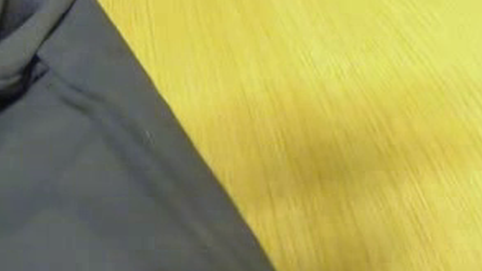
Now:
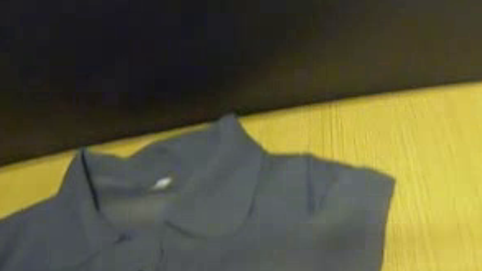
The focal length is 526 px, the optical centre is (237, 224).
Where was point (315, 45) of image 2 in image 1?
out of view
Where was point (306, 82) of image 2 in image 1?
out of view
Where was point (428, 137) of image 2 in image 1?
out of view
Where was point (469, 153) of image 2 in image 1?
out of view
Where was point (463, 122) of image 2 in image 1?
out of view
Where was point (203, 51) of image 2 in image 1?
out of view
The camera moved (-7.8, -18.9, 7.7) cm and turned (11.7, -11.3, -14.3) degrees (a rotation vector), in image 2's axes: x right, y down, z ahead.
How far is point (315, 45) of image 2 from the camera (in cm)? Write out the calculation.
In image 1: out of view, so can't triangulate
Estimated depth ≈ 39.8 cm
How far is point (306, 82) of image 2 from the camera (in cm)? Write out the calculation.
In image 1: out of view, so can't triangulate
Estimated depth ≈ 44.2 cm
